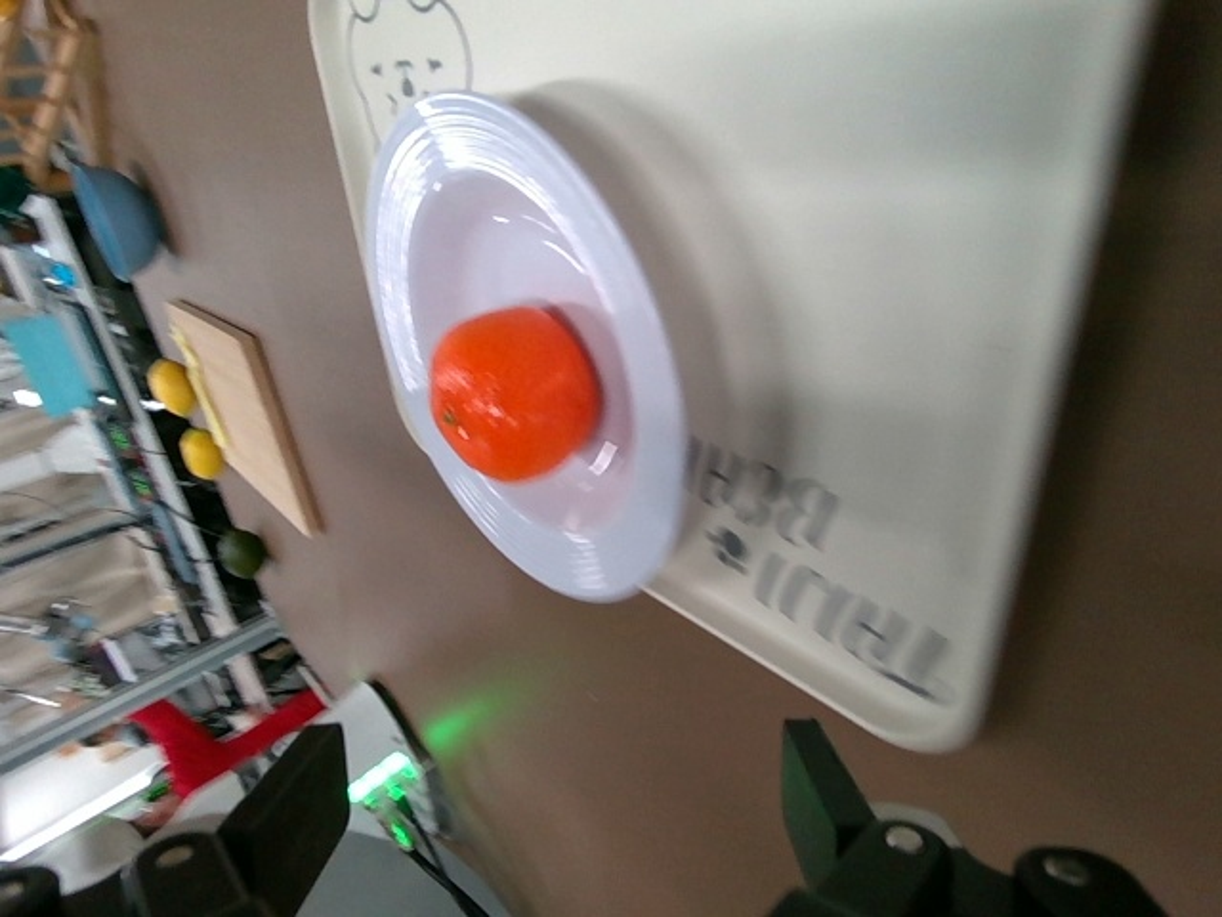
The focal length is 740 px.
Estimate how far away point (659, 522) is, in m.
0.299
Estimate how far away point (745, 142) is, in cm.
22.8
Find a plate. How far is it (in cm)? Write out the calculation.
Location: (485, 218)
Endpoints: (440, 93), (609, 601)
Size in pixels = √((609 - 440)² + (601 - 93)²) = 535 px
True size ≈ 22.3 cm
Depth = focal length · true size / size in pixels = 740 · 22.3 / 535 = 30.8 cm
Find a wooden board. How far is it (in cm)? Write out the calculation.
Location: (260, 449)
Endpoints: (205, 311), (292, 521)
Size in pixels = √((292 - 205)² + (521 - 311)²) = 227 px
True size ≈ 26.2 cm
Depth = focal length · true size / size in pixels = 740 · 26.2 / 227 = 85.4 cm
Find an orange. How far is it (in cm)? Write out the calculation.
Location: (516, 400)
Endpoints: (476, 318), (551, 468)
Size in pixels = √((551 - 476)² + (468 - 318)²) = 168 px
True size ≈ 7.2 cm
Depth = focal length · true size / size in pixels = 740 · 7.2 / 168 = 31.7 cm
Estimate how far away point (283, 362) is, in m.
0.714
